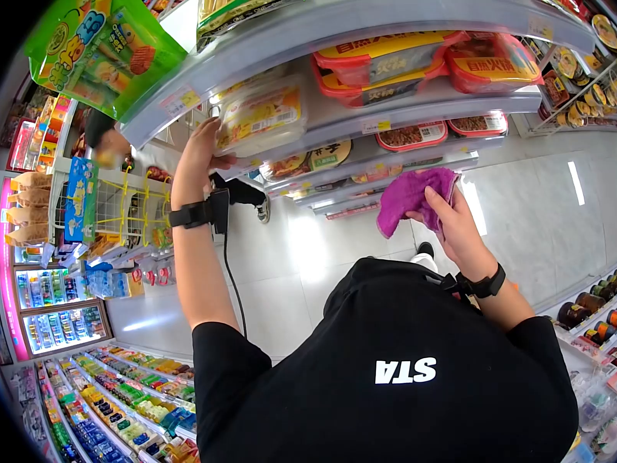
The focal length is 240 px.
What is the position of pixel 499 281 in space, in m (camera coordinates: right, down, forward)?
(0.285, 0.076, 0.265)

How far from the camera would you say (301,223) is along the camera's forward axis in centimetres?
163.5

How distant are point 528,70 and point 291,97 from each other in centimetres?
40.7

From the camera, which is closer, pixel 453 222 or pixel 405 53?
pixel 405 53

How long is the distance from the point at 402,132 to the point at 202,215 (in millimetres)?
431

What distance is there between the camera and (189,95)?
21.0 cm

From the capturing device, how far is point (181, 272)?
331 millimetres

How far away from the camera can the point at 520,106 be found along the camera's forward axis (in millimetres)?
276

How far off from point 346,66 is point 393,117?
0.17m

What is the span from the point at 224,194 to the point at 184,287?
16.1cm

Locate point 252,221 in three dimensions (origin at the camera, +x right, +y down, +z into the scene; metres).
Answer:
(-0.376, -0.065, 1.562)

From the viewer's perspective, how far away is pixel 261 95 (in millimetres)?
354

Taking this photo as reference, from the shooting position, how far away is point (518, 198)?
3.363ft

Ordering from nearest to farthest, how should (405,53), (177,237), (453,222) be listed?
(405,53)
(453,222)
(177,237)

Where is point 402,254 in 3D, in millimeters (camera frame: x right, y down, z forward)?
(542, 134, 1290)

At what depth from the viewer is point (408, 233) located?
124.0 cm

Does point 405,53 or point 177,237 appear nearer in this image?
point 405,53

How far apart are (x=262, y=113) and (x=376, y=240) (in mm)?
1116

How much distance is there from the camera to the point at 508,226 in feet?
3.44

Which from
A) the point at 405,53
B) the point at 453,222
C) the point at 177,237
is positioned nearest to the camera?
the point at 405,53

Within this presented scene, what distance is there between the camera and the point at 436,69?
0.24 meters

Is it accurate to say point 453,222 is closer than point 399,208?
Yes

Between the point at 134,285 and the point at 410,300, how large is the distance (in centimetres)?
253.5
